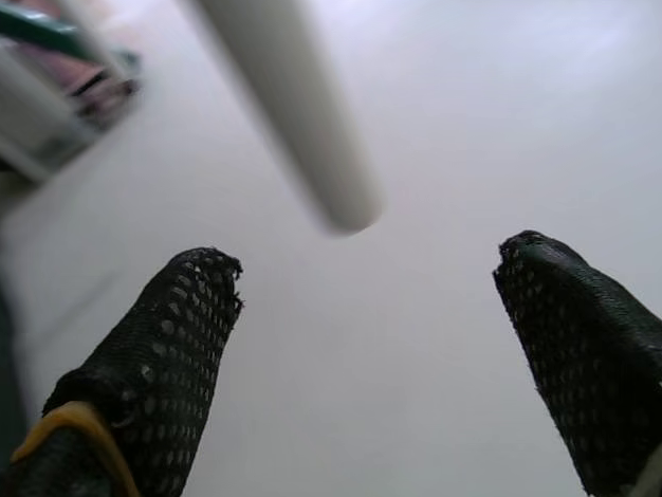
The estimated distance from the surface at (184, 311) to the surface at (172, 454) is 0.9 in.
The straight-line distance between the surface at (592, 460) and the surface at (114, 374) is 2.9 in.
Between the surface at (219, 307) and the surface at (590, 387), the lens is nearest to the surface at (590, 387).
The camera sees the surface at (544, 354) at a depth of 3.1 in.
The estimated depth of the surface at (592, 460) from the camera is 2.6 in.
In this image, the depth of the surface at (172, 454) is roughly 2.6 in.
